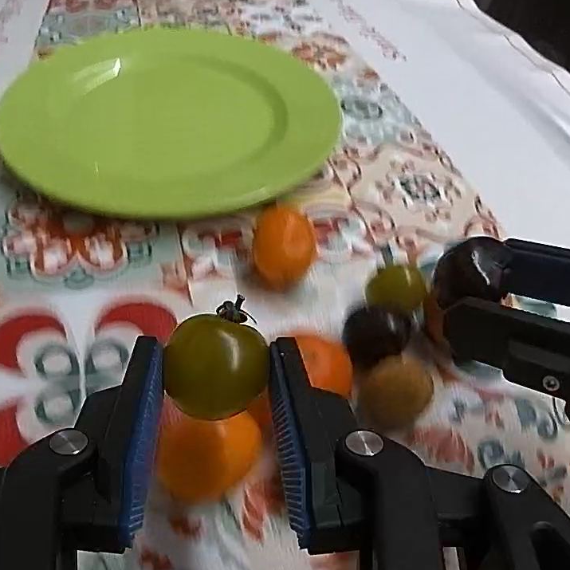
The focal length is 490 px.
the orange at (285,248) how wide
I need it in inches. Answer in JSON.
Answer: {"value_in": 1.1}
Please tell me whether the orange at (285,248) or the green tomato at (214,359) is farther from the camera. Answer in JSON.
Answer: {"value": "orange"}
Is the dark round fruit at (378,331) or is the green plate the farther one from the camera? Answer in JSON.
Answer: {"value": "green plate"}
